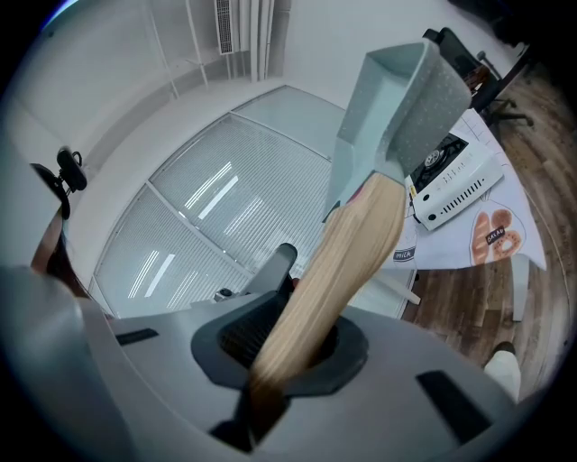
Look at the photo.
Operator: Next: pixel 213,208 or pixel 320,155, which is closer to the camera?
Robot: Pixel 213,208
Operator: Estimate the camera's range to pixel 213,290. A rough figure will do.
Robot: ~72 centimeters
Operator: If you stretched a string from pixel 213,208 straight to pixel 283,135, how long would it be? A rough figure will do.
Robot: ~89 centimeters
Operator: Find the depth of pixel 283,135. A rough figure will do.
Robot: ~111 centimeters
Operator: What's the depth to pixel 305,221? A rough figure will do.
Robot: ~90 centimeters
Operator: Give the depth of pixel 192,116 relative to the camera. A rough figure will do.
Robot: ~109 centimeters
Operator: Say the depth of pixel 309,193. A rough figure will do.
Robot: ~97 centimeters
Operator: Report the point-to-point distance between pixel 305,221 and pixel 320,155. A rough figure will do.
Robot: ~63 centimeters
